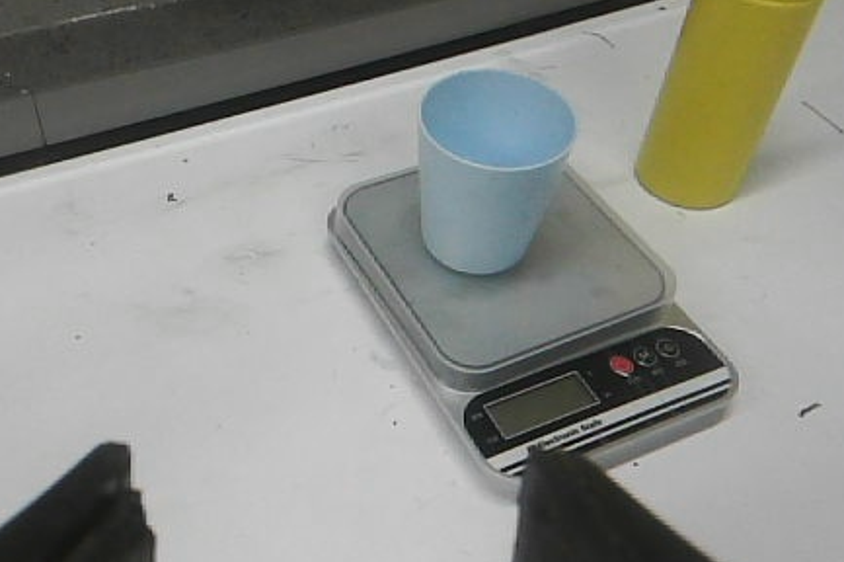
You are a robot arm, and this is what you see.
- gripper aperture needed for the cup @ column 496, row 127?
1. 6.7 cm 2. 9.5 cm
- 1.
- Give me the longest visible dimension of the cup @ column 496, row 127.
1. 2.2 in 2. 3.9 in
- 2.
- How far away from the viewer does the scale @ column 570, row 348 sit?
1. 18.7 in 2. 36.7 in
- 1.
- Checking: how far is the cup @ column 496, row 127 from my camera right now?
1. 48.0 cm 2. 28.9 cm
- 1.
